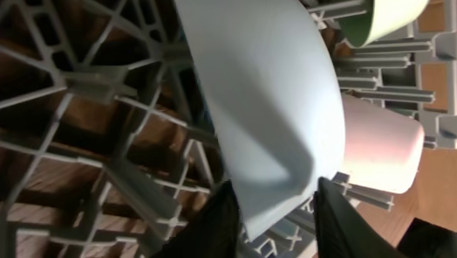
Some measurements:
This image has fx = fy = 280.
- What lateral offset separates the pink cup at (383, 149) from the gripper's fingertips?
a. 83 mm left b. 83 mm right
- b
- What's the range from the camera to the pink cup at (383, 149)?
a. 211 mm b. 107 mm
- a
